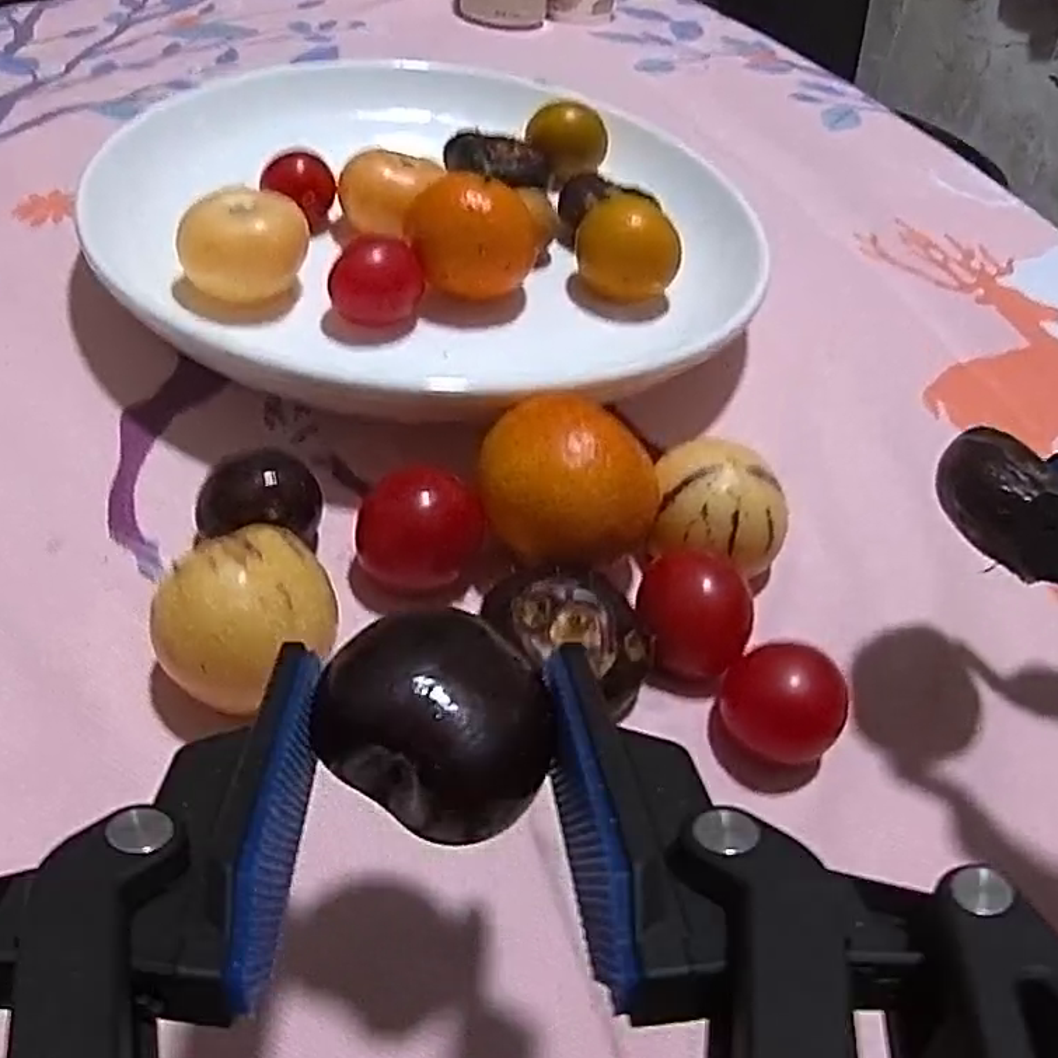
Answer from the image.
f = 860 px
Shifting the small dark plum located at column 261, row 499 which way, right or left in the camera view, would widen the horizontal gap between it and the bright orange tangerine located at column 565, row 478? left
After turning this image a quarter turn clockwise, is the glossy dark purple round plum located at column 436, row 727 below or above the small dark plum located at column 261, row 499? below
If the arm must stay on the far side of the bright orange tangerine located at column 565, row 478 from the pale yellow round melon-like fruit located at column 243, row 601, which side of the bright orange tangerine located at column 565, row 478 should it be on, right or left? right
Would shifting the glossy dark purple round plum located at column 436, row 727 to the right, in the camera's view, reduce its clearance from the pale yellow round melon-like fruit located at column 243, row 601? no
